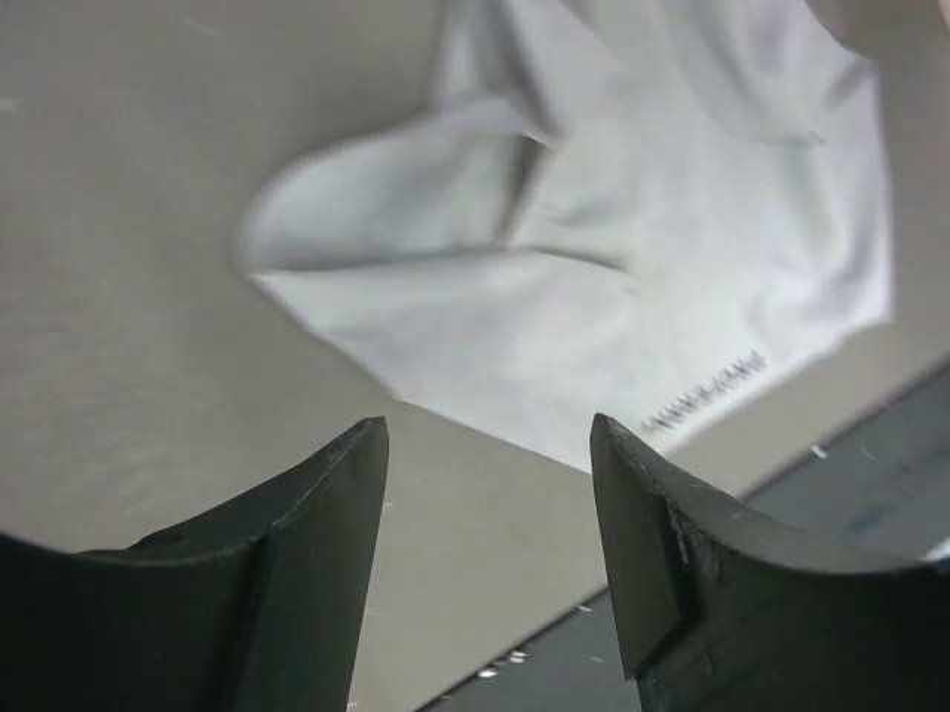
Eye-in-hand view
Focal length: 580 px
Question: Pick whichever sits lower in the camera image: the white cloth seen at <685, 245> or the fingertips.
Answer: the fingertips

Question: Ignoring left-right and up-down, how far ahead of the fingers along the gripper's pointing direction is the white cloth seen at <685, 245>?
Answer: about 11.5 cm

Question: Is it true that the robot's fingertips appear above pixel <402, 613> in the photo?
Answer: yes

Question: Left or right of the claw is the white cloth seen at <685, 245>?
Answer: right

